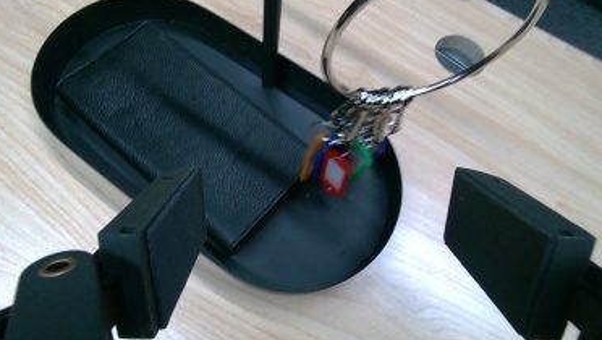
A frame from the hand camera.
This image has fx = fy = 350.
[request] Point (170,89) and point (230,15): which is further from the camera?
[A] point (230,15)
[B] point (170,89)
[reply] A
[request] How far is the tray at (343,250) from me, looking through this camera?
[A] 13.8 centimeters
[B] 25.4 centimeters
[reply] B
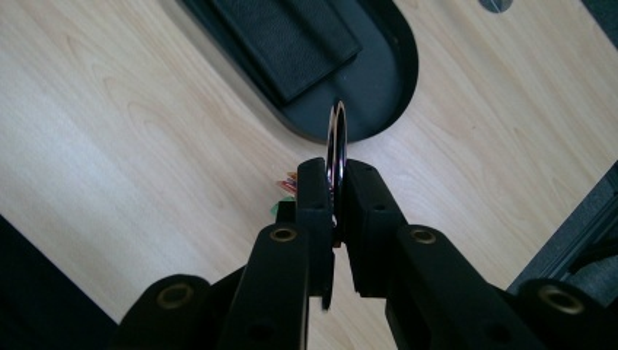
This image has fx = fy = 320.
[request] How far is the tray at (389,88) from me, looking through this camera?
[A] 10.3 centimeters
[B] 32.7 centimeters
[C] 58.3 centimeters
[D] 18.3 centimeters
[reply] B
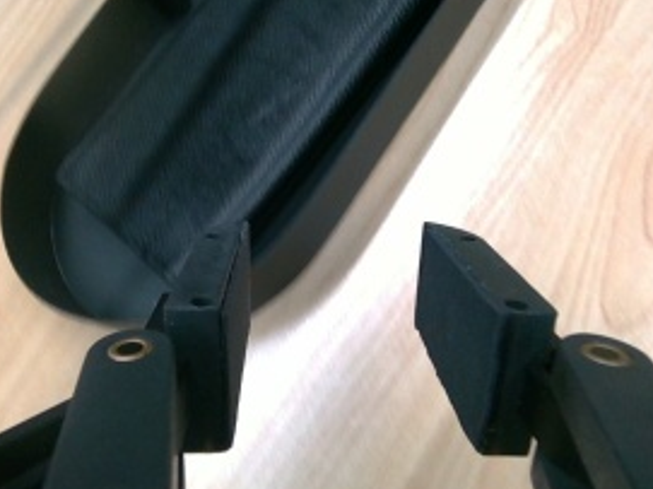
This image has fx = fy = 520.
[request] How far is the black oval tray at (32,189) from me, looking through this camera?
[A] 46.7 centimeters
[B] 22.5 centimeters
[C] 10.9 centimeters
[reply] B
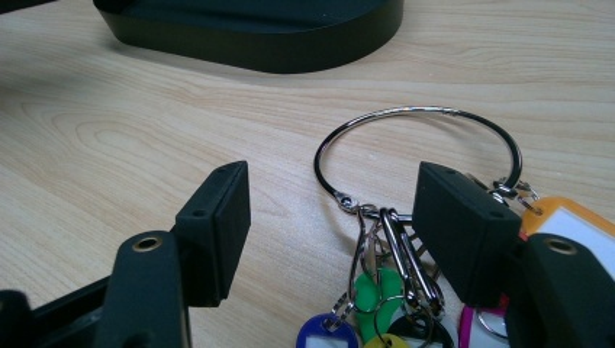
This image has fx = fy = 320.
[request] How far is point (517,264) from me, looking through this camera?
[A] 6.5 centimeters
[B] 12.4 centimeters
[reply] A
